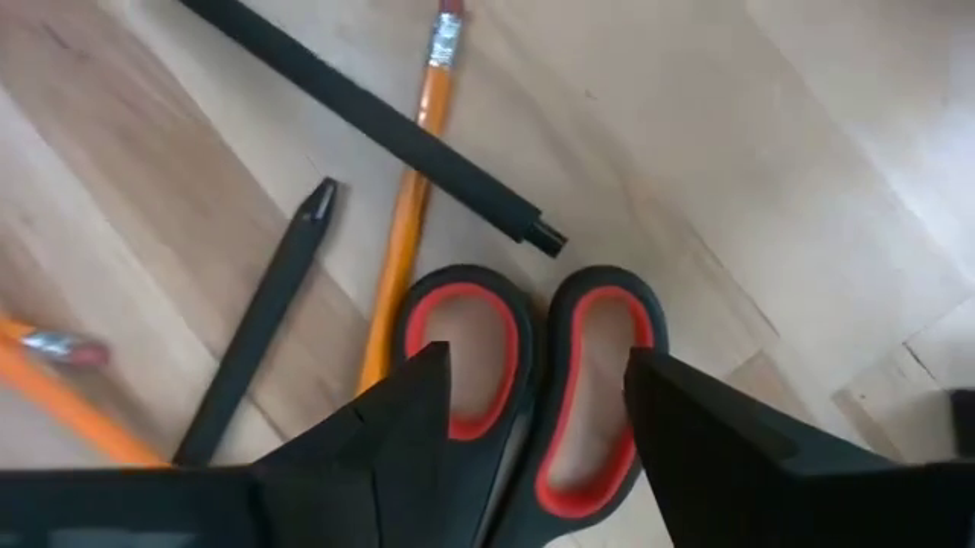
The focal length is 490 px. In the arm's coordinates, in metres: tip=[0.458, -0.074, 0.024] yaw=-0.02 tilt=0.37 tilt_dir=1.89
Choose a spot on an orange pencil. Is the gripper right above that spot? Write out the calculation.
Orange pencil: at (35, 385)
Where the gripper would land: (548, 342)
Error right in the image ≈ -0.144 m
Error up in the image ≈ -0.014 m
Image right, in the arm's axes = (cos(yaw), sin(yaw)) = (cos(-0.02), sin(-0.02)) = (1.000, -0.020)
Image up, in the arm's axes = (-sin(yaw), cos(yaw)) = (0.020, 1.000)
Move = error right × image right + error up × image up = -0.144 × (1.000, -0.020) + (-0.014) × (0.020, 1.000) = (-0.144, -0.011) m
Goal = tip + move = (0.458, -0.074) + (-0.144, -0.011) = (0.314, -0.085) m
Length of the move = √((-0.144)² + (-0.011)²) = 0.144 m
Lined up (within 0.02 m)? 0.144 ≥ 0.02, so no
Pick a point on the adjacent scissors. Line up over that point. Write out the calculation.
Adjacent scissors: at (543, 512)
Where the gripper would land: (548, 342)
Error right in the image ≈ -0.001 m
Error up in the image ≈ -0.046 m
Image right, in the arm's axes = (cos(yaw), sin(yaw)) = (cos(-0.02), sin(-0.02)) = (1.000, -0.020)
Image up, in the arm's axes = (-sin(yaw), cos(yaw)) = (0.020, 1.000)
Move = error right × image right + error up × image up = -0.001 × (1.000, -0.020) + (-0.046) × (0.020, 1.000) = (-0.002, -0.046) m
Goal = tip + move = (0.458, -0.074) + (-0.002, -0.046) = (0.456, -0.120) m
Length of the move = √((-0.002)² + (-0.046)²) = 0.046 m
Lined up before moving (within 0.02 m)? 0.046 ≥ 0.02, so no
